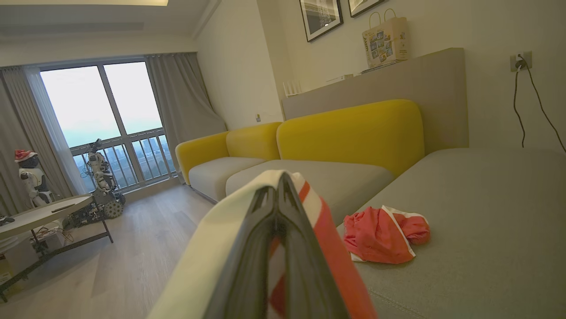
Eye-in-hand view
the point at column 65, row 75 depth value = 2.8 m
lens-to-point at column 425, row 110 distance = 1.2 m
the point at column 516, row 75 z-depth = 1.0 m
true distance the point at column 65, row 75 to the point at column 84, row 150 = 1.1 m
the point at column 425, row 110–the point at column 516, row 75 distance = 0.4 m
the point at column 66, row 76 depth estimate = 2.8 m
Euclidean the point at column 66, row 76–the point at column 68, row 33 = 0.6 m
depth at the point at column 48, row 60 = 2.6 m
